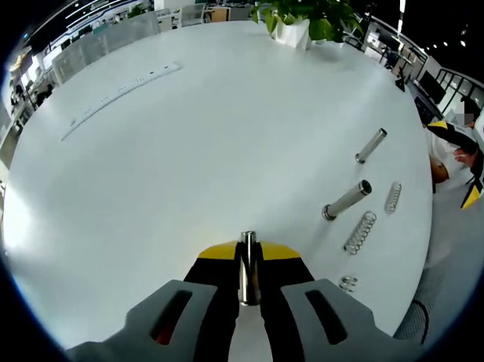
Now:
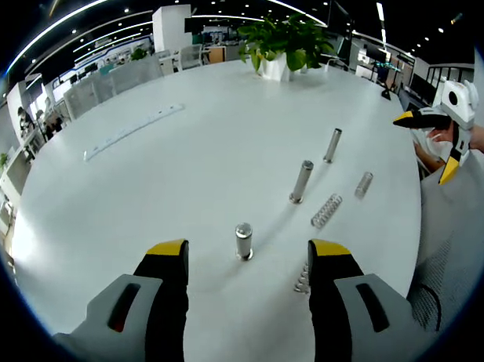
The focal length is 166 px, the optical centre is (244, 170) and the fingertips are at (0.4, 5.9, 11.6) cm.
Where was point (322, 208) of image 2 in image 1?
[357, 230]
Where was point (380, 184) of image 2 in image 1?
[406, 197]
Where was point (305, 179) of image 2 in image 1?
[354, 201]
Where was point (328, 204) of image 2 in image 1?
[363, 226]
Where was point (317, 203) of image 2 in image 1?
[351, 222]
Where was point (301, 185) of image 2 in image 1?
[346, 205]
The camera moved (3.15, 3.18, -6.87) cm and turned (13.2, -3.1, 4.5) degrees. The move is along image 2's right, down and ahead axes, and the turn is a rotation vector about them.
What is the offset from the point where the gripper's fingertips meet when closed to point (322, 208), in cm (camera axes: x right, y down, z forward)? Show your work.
Same point in image 1: (357, 230)
Lens distortion: too large to triangulate
Depth by eye ≈ 17.7 cm
Right of the camera ≈ 9.2 cm
Down from the camera ≈ 4.5 cm
Offset = (right, down, depth) − fingertips = (9.2, 4.5, 17.7) − (0.4, 5.9, 11.6) = (8.8, -1.4, 6.1) cm
Between the fingers? no
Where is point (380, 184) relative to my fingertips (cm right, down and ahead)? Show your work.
Same point in image 1: (406, 197)
Lens distortion: too large to triangulate
Depth by eye ≈ 20.9 cm
Right of the camera ≈ 23.0 cm
Down from the camera ≈ 2.4 cm
Offset = (right, down, depth) − fingertips = (23.0, 2.4, 20.9) − (0.4, 5.9, 11.6) = (22.6, -3.5, 9.3) cm
Between the fingers? no
